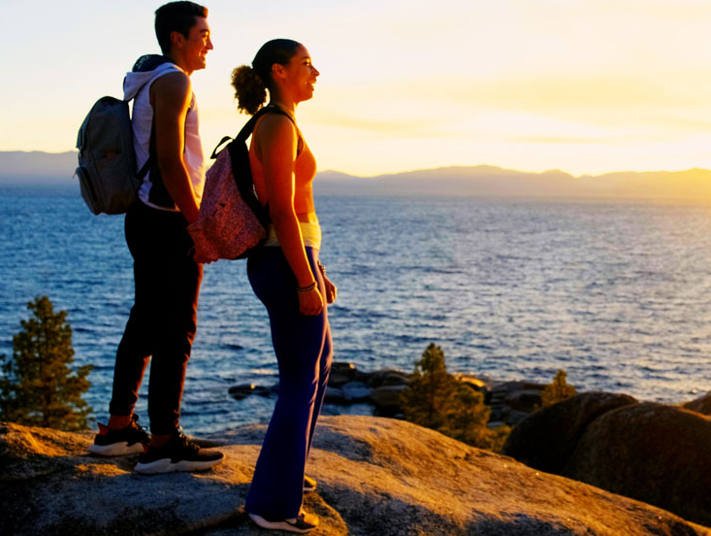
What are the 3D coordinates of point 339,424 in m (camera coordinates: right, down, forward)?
(-0.15, 1.51, 7.41)

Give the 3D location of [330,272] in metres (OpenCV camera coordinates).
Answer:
(-2.47, 0.42, 75.57)

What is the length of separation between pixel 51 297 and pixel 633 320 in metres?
44.1

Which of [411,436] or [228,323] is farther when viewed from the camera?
[228,323]

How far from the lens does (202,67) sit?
5012 mm

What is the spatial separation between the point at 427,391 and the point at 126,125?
19004 millimetres

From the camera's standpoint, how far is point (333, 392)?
34.4m

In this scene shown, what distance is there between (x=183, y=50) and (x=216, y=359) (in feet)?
118

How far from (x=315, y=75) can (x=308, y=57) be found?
0.36 ft

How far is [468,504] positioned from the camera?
19.7 feet

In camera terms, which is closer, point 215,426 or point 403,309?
point 215,426

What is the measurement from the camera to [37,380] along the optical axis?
21707 millimetres

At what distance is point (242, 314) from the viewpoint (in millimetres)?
53204

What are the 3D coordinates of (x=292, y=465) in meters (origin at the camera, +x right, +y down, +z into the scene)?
(-0.38, 1.18, 4.64)

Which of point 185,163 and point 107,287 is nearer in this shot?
point 185,163

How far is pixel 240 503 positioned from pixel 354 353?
122 ft

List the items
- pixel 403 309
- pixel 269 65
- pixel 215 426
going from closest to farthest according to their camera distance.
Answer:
1. pixel 269 65
2. pixel 215 426
3. pixel 403 309

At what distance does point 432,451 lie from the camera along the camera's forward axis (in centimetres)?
726

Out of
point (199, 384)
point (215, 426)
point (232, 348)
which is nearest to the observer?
point (215, 426)

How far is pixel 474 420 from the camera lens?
22405 mm

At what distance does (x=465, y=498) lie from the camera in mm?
6202

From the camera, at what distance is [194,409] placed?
31283mm

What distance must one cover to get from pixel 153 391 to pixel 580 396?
12.6 meters
